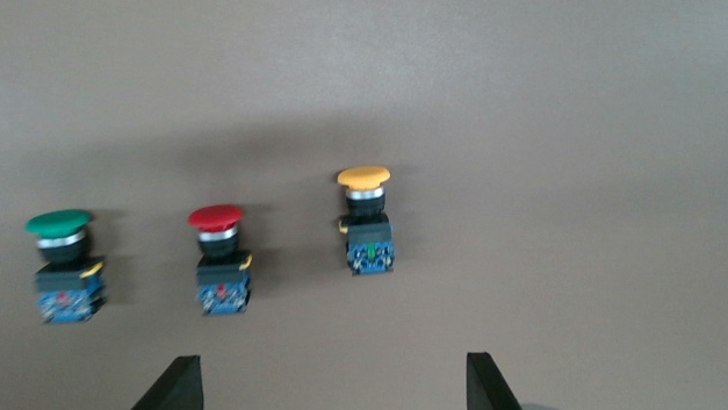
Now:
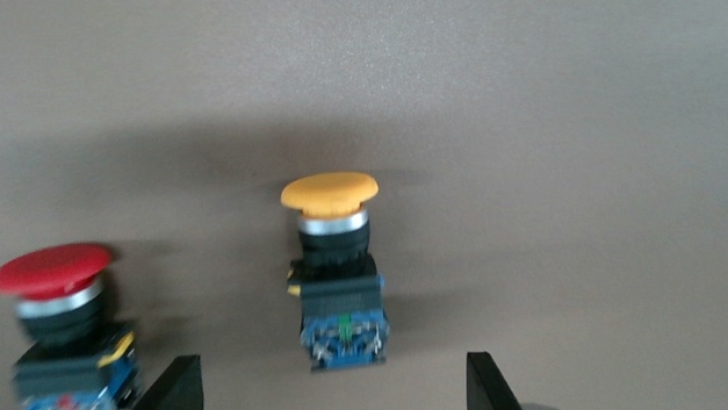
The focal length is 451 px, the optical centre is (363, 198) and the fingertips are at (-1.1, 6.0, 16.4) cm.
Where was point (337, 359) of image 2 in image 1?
[366, 269]
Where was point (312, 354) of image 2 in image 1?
[353, 266]
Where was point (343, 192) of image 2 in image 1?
[372, 176]
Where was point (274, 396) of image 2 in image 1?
[328, 294]
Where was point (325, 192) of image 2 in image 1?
[362, 176]
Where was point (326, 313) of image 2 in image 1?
[361, 242]
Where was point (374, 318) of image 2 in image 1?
[387, 246]
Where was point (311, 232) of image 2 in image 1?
[353, 198]
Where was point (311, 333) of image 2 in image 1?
[352, 254]
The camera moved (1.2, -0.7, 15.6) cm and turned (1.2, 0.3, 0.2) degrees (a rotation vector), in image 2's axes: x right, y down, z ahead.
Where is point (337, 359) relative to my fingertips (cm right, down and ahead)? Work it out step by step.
In image 1: (366, 269)
Lens distortion: small
Without the rotation = (366, 269) rotated by (-1.2, -0.3, -0.2) degrees = (364, 279)
Parallax in y = 279 - 359 = -80 px
Pixels from centre = 279 - 198 = 81 px
Depth = (focal length * move down - pixels from centre * move ahead) / parallax = (451 * (-0.7) - 81 * 15.6) / (-80) = (-315.7 - 1263.6) / (-80) = -1579.3 / (-80) = 19.7 cm
Right of the camera = (x - centre x) * depth / focal length = (337 - 363) * 19.7 / 451 = -1.1 cm
Down from the camera = (y - centre y) * depth / focal length = (359 - 198) * 19.7 / 451 = 7.0 cm
Offset = (right, down, depth) - fingertips = (-1.1, 7.0, 19.7) - (-1.1, 6.0, 16.4) = (0.0, 1.0, 3.3) cm
Between the fingers? no
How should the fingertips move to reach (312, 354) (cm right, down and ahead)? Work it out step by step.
In image 1: (353, 266)
Lens distortion: small
Without the rotation = (353, 266) rotated by (-1.2, -0.3, -0.2) degrees = (351, 276)
Parallax in y = 276 - 354 = -78 px
Pixels from centre = 276 - 198 = 78 px
Depth = (focal length * move down - pixels from centre * move ahead) / parallax = (451 * (-0.7) - 78 * 15.6) / (-78) = (-315.7 - 1216.8) / (-78) = -1532.5 / (-78) = 19.6 cm
Right of the camera = (x - centre x) * depth / focal length = (312 - 363) * 19.6 / 451 = -2.2 cm
Down from the camera = (y - centre y) * depth / focal length = (354 - 198) * 19.6 / 451 = 6.8 cm
Offset = (right, down, depth) - fingertips = (-2.2, 6.8, 19.6) - (-1.1, 6.0, 16.4) = (-1.1, 0.8, 3.2) cm
Between the fingers? no
